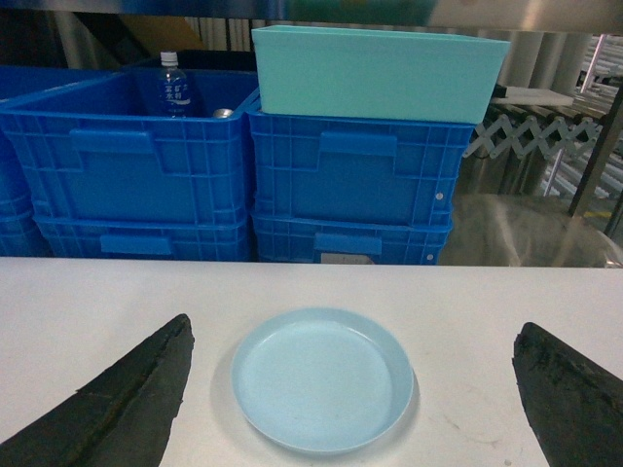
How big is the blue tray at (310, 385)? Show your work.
Physical size ≈ 18.2 cm
Opposite edges: (247, 417), (397, 342)
Size in the image = √((397 - 247)² + (417 - 342)²) = 168 px
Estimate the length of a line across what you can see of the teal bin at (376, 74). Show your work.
Physical size ≈ 30.2 cm
Opposite edges: (258, 68), (495, 80)
Size in the image = √((495 - 258)² + (80 - 68)²) = 237 px
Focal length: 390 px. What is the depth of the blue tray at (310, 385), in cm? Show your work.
Distance from the camera = focal length · physical size / size in the image = 390 · 18.2 / 168 = 42.2 cm
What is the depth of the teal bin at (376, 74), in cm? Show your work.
Distance from the camera = focal length · physical size / size in the image = 390 · 30.2 / 237 = 49.7 cm
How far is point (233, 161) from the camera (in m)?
0.54
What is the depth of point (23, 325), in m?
0.46
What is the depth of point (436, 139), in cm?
53.7
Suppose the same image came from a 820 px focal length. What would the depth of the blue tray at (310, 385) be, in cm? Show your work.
Distance from the camera = focal length · physical size / size in the image = 820 · 18.2 / 168 = 88.8 cm
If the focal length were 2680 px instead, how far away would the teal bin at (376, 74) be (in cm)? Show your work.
Distance from the camera = focal length · physical size / size in the image = 2680 · 30.2 / 237 = 341.5 cm
